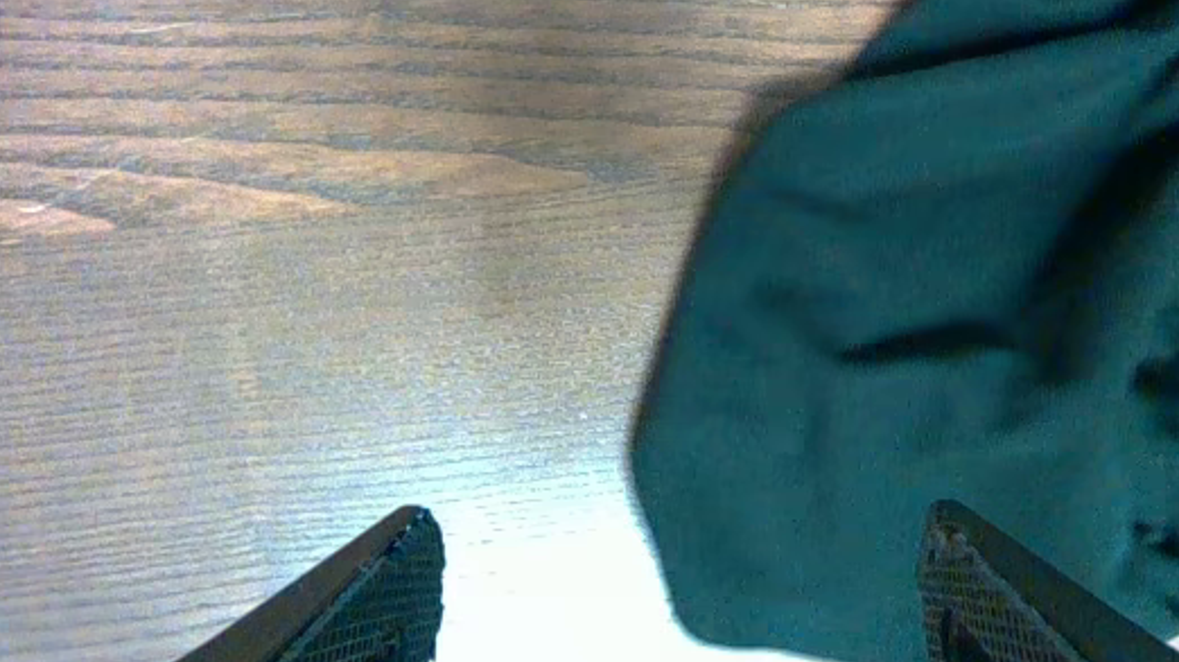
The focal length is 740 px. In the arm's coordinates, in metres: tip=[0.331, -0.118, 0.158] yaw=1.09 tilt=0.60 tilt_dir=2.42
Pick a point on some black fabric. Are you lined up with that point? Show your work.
Black fabric: pixel (1028, 306)
Going straight down, the gripper lands at: (583, 435)
Offset right in the picture ≈ 0.171 m
Offset up in the picture ≈ 0.050 m
Picture right, in the arm's axes = (cos(yaw), sin(yaw)) = (cos(1.09), sin(1.09)) = (0.462, 0.887)
Picture up, in the arm's axes = (-sin(yaw), cos(yaw)) = (-0.887, 0.462)
Move = offset right · picture right + offset up · picture up = 0.171 · (0.462, 0.887) + 0.050 · (-0.887, 0.462) = (0.035, 0.175) m
Goal = tip + move = (0.331, -0.118) + (0.035, 0.175) = (0.366, 0.057) m
Distance to move = √(0.035² + 0.175²) = 0.178 m
Lined up (within 0.02 m)? 0.178 ≥ 0.02, so no
